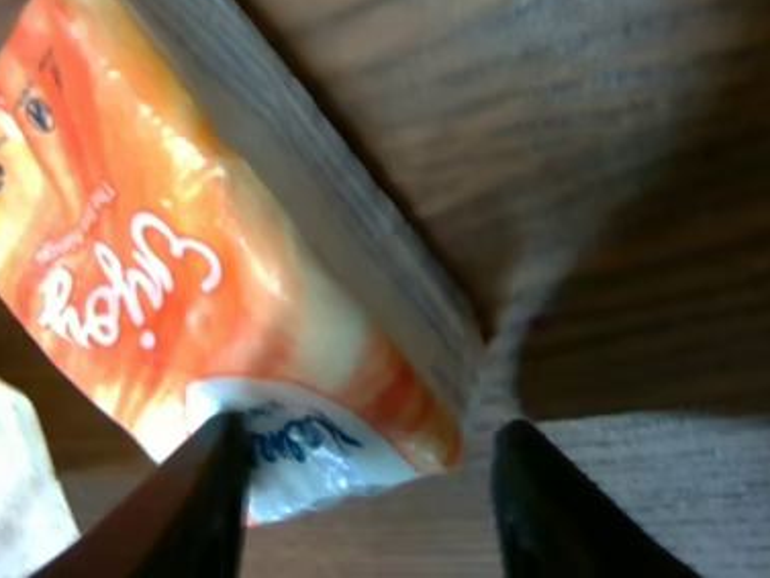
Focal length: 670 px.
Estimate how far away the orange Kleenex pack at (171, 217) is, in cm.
8.7
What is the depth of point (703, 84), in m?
0.07
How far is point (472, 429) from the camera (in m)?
0.11
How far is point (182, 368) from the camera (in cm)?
8.8
